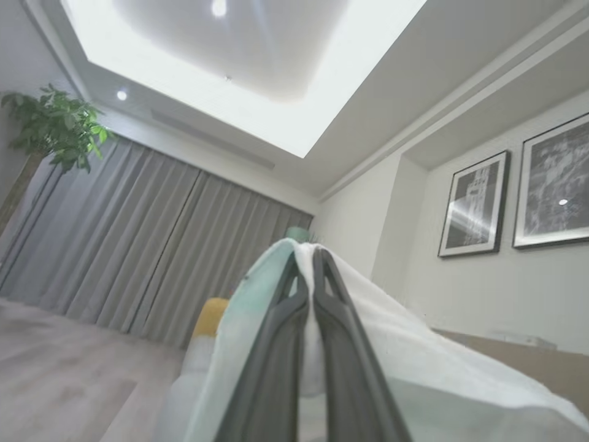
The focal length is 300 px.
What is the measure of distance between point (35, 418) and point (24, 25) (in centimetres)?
271.0

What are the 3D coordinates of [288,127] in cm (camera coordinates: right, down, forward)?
(-6.1, -90.3, 295.8)

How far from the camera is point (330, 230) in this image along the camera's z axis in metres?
3.222

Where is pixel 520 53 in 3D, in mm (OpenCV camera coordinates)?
(1110, -829, 1414)

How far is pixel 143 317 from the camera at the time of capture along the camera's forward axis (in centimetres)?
325.1

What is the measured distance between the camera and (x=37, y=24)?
7.695 feet

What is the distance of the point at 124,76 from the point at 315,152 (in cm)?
193.9

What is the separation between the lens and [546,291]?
3.782 ft

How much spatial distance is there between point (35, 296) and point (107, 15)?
2.700 meters

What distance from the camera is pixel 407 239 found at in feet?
7.128

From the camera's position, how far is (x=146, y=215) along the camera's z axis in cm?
346.2

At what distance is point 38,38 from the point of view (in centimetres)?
245.2

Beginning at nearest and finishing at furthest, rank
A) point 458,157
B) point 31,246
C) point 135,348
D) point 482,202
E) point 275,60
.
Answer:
point 482,202 → point 458,157 → point 275,60 → point 135,348 → point 31,246

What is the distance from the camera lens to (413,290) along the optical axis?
1.963 meters

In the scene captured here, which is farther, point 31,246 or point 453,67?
point 31,246

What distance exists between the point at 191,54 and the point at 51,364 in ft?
7.984

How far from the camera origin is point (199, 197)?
3.678 meters

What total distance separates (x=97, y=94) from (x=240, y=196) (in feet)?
6.238

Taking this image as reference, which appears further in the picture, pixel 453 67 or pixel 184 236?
pixel 184 236

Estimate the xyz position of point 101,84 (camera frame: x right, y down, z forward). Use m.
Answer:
(-2.000, -1.418, 3.184)

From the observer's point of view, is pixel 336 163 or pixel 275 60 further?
pixel 336 163

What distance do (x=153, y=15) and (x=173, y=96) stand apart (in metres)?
0.839

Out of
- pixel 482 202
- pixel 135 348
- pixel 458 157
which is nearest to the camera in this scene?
pixel 482 202
